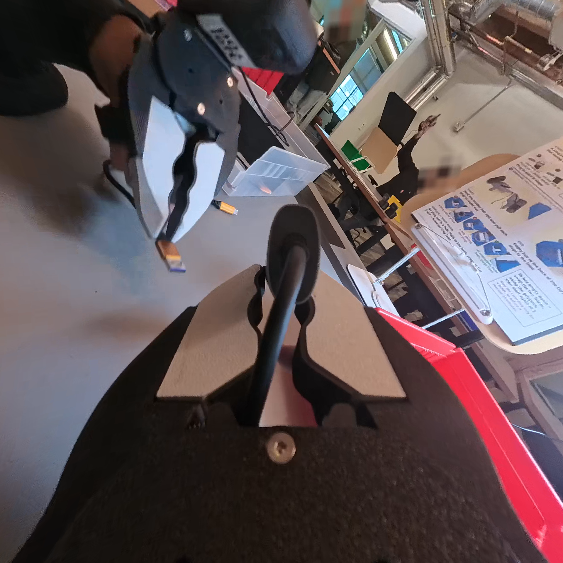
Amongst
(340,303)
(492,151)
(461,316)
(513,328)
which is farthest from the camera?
(492,151)

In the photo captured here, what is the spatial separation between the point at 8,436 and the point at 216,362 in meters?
0.121

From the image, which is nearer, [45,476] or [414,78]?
[45,476]

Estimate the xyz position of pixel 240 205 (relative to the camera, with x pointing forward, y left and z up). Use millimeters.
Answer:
(376, 66, 120)

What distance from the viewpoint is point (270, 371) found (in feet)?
0.223

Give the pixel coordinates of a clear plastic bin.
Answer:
(274, 173)

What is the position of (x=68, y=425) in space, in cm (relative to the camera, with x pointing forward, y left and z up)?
(12.3, 11.1, -7.5)

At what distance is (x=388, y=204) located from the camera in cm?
179.1

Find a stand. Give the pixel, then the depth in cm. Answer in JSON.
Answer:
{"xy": [455, 274], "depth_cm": 40.7}

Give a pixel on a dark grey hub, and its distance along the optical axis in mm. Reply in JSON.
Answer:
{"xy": [292, 243], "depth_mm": 70}

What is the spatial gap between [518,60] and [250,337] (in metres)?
4.988

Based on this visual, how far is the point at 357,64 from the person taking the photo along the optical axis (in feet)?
15.622

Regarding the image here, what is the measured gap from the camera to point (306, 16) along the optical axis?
13.4 cm

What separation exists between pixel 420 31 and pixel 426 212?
559.7 cm

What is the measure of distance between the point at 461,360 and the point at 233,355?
1.453 ft

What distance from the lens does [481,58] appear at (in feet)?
12.653

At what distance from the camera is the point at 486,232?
1.399 feet

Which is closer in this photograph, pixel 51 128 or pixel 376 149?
pixel 51 128

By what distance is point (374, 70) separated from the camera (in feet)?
16.013

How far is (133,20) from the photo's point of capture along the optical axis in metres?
0.179
